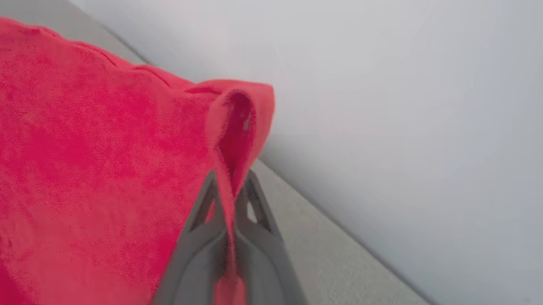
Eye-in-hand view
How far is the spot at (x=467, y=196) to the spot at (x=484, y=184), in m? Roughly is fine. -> ~0.03m
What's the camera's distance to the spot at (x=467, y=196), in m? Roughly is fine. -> The depth is 0.44m.
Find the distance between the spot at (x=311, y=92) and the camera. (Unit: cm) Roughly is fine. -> 45cm.
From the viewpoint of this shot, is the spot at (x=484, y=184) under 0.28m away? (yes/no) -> No
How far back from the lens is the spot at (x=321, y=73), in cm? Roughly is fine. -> Looks like 42cm.
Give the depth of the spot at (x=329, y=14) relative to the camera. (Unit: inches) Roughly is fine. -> Somewhere near 14in.
